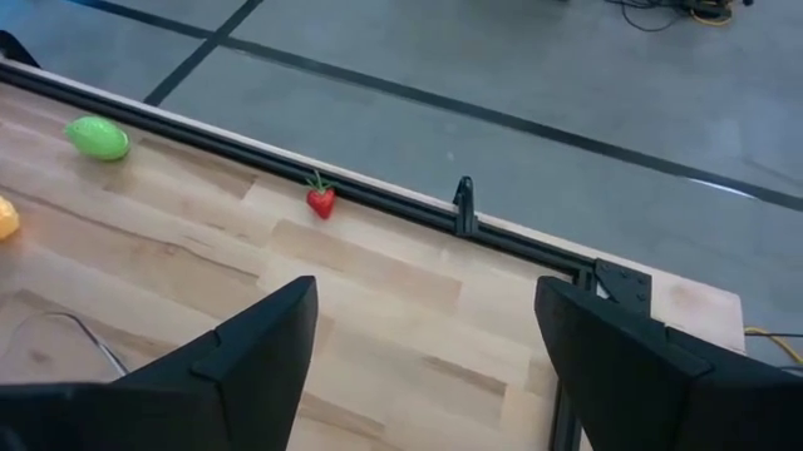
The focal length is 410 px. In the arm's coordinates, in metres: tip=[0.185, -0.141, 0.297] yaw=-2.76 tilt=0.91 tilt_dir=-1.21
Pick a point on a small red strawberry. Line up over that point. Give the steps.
Small red strawberry: at (321, 193)
Spot straight below the gripper: (403, 422)
Offset right in the picture: about -0.094 m
Offset up in the picture: about 0.234 m
Picture right, in the arm's axes = (cos(yaw), sin(yaw)) = (cos(-2.76), sin(-2.76)) = (-0.928, -0.372)
Picture up, in the arm's axes = (-sin(yaw), cos(yaw)) = (0.372, -0.928)
Move = offset right * picture right + offset up * picture up = -0.094 * (-0.928, -0.372) + 0.234 * (0.372, -0.928) = (0.174, -0.182) m
New position = tip + move = (0.185, -0.141) + (0.174, -0.182) = (0.359, -0.323) m
Length of the move = sqrt(0.174^2 + (-0.182)^2) = 0.252 m
Already lined up (within 0.02 m)? 0.252 >= 0.02, so no
